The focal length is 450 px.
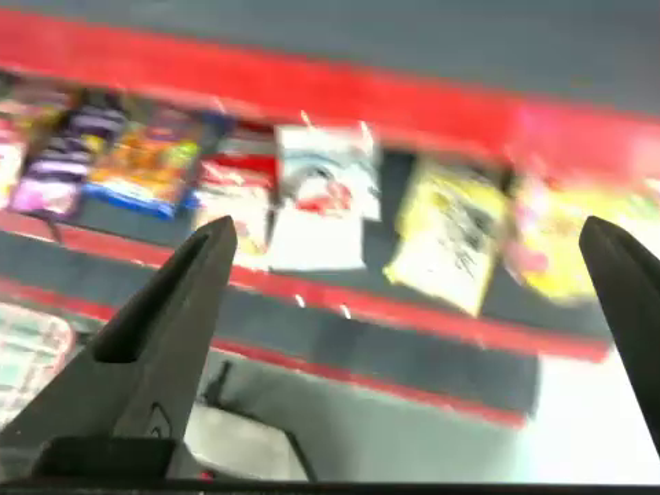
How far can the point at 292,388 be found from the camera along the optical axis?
1114mm

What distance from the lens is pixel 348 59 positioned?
0.27 m

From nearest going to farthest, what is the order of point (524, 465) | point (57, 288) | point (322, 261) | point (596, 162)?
point (596, 162)
point (322, 261)
point (524, 465)
point (57, 288)

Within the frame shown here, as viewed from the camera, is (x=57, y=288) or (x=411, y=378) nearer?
(x=411, y=378)

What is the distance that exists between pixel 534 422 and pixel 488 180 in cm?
66.3

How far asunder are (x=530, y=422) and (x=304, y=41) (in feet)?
3.11

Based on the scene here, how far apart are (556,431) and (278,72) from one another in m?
1.07

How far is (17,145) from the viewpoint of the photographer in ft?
2.62

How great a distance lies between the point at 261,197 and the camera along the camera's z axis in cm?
67.7

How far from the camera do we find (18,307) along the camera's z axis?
1259 mm

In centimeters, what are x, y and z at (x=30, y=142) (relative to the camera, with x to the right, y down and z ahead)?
(-49.5, -17.6, 81.1)

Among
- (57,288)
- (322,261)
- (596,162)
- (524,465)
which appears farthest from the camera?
(57,288)

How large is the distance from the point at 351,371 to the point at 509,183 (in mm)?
566

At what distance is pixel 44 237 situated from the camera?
78.8 centimetres

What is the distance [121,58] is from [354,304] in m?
0.44

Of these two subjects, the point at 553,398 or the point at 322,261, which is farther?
the point at 553,398

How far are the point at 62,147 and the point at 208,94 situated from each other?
62.3cm

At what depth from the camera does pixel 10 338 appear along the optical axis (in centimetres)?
123.7

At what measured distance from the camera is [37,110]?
32.86 inches

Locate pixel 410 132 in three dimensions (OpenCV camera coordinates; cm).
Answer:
(5.1, -7.1, 27.9)

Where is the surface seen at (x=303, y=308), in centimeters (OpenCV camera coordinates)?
(-5.7, 14.4, 108.6)

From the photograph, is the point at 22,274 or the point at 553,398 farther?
the point at 22,274

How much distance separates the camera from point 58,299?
3.870 feet
